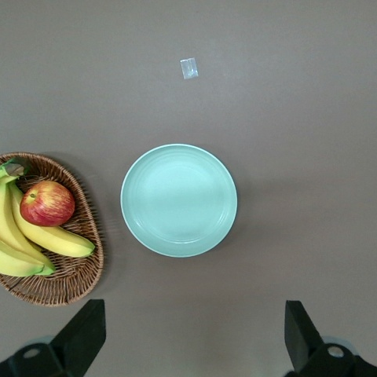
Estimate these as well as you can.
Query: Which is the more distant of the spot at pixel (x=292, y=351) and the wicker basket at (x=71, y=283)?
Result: the wicker basket at (x=71, y=283)
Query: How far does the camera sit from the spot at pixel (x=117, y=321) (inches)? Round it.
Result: 24 in
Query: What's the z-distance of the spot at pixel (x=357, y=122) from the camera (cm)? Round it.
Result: 49 cm
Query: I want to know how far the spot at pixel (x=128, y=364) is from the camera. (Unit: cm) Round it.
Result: 62 cm
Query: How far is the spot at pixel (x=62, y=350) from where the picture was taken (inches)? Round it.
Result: 5 in
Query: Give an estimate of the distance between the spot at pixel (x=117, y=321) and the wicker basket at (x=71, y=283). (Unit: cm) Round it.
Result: 12 cm
